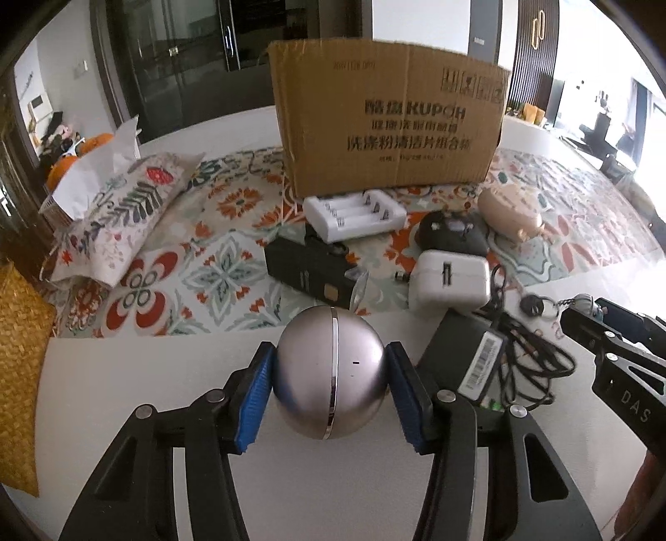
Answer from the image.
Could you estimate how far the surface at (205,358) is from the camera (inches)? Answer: Approximately 5.9 inches.
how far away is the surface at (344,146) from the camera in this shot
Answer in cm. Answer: I'd estimate 19.6 centimeters.
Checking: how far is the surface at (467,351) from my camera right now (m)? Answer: Depth: 0.116 meters.
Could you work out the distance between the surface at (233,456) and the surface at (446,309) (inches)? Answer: Around 5.9 inches, point to point.
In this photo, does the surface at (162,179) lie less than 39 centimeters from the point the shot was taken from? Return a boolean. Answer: true
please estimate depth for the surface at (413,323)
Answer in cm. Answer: I'd estimate 16.1 centimeters.
